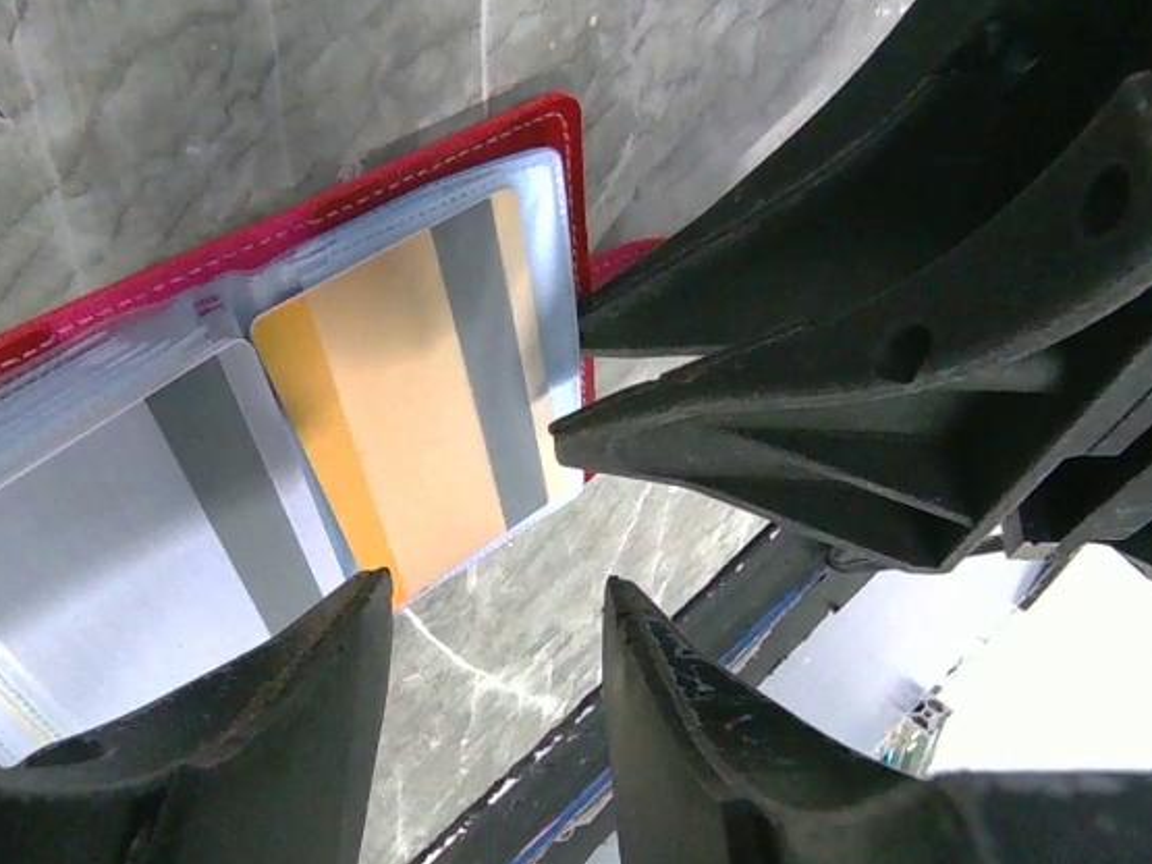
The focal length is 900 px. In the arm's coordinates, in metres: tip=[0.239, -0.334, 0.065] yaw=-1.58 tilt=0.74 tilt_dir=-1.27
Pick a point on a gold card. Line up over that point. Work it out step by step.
Gold card: pixel (414, 410)
Where the gripper would land: (359, 472)
Gap right in the image ~ 0.013 m
Gap up in the image ~ 0.009 m
Image right, in the arm's axes = (cos(yaw), sin(yaw)) = (cos(-1.58), sin(-1.58)) = (-0.009, -1.000)
Image up, in the arm's axes = (-sin(yaw), cos(yaw)) = (1.000, -0.009)
Move = gap right * image right + gap up * image up = 0.013 * (-0.009, -1.000) + 0.009 * (1.000, -0.009) = (0.009, -0.013) m
New position = tip + move = (0.239, -0.334) + (0.009, -0.013) = (0.248, -0.347) m
Distance to move = sqrt(0.009**2 + (-0.013)**2) = 0.016 m
Already lined up (within 0.02 m)? 0.016 < 0.02, so yes
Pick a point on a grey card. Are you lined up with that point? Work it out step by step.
Grey card: pixel (102, 547)
Where the gripper would land: (359, 472)
Gap right in the image ~ -0.048 m
Gap up in the image ~ 0.014 m, after correcting for the viewing angle (in raw pixels, the point is below the landing spot)
Image right, in the arm's axes = (cos(yaw), sin(yaw)) = (cos(-1.58), sin(-1.58)) = (-0.009, -1.000)
Image up, in the arm's axes = (-sin(yaw), cos(yaw)) = (1.000, -0.009)
Move = gap right * image right + gap up * image up = -0.048 * (-0.009, -1.000) + 0.014 * (1.000, -0.009) = (0.014, 0.048) m
New position = tip + move = (0.239, -0.334) + (0.014, 0.048) = (0.253, -0.286) m
Distance to move = sqrt(0.014**2 + 0.048**2) = 0.050 m
Lined up (within 0.02 m)? 0.050 >= 0.02, so no
